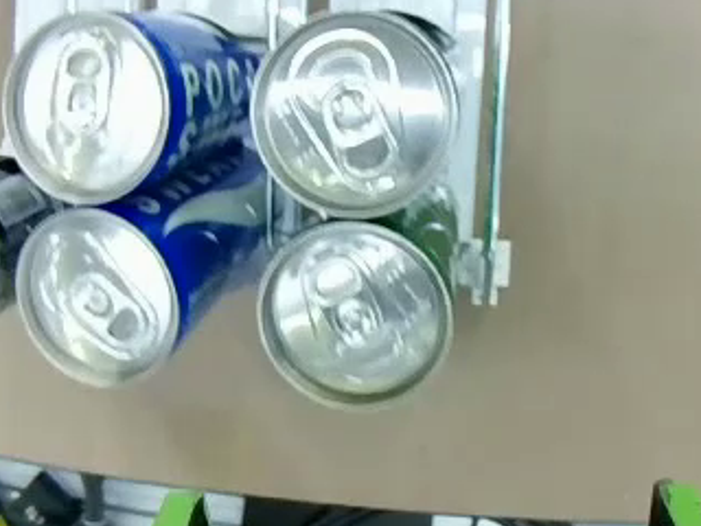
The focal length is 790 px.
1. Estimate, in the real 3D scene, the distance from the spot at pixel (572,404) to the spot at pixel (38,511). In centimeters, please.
around 44.8 cm
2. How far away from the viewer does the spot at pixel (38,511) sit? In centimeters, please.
around 59.3 cm
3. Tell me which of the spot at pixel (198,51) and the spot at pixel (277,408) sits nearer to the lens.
the spot at pixel (198,51)
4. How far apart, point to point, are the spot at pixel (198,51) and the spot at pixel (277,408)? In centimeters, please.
around 20.2 cm
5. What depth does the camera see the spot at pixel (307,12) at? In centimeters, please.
around 32.1 cm
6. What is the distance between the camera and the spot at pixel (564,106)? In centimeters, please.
around 32.2 cm
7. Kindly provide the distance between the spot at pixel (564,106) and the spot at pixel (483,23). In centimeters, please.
around 4.9 cm
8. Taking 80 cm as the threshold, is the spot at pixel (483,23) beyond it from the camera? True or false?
false
